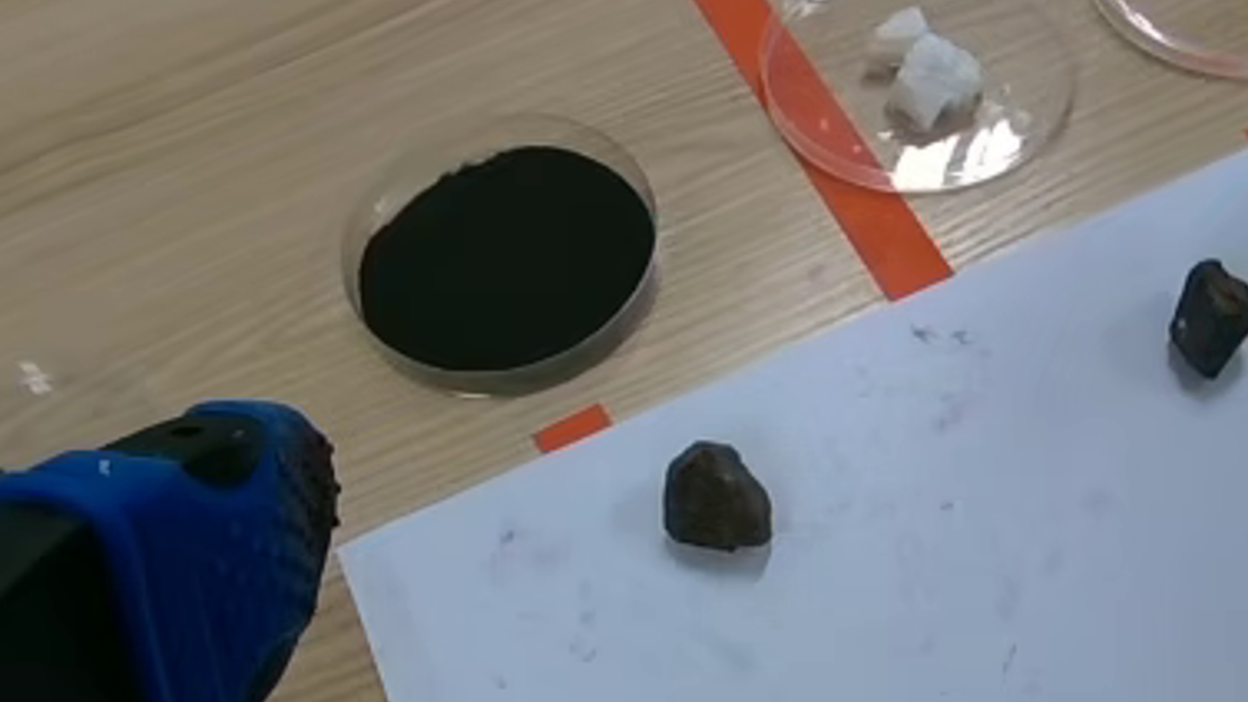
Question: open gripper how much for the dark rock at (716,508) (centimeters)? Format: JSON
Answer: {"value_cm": 2.6}

